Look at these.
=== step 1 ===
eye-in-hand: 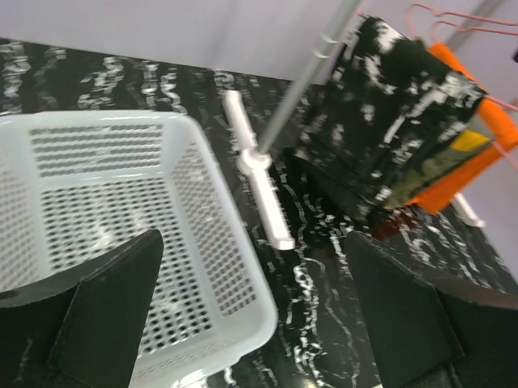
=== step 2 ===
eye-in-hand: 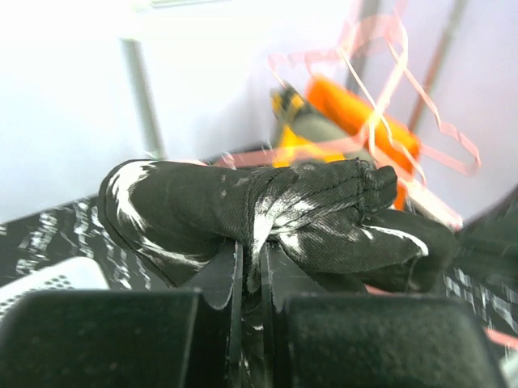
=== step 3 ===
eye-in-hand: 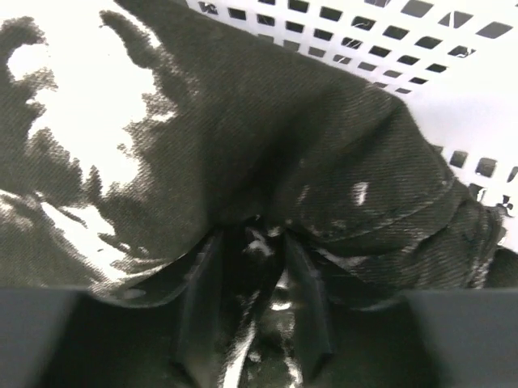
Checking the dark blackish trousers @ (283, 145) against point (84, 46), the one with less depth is point (84, 46).
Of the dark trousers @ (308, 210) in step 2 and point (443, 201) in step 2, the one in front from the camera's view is the dark trousers @ (308, 210) in step 2.
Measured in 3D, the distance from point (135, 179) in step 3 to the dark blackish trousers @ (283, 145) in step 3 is 46 millimeters.
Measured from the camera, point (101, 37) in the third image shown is 77 millimeters away.
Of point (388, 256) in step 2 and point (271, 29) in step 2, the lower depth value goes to point (388, 256) in step 2.
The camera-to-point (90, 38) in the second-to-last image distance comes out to 548 millimeters.
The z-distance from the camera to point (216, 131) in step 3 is 90 millimeters.
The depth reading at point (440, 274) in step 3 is 105 millimeters.
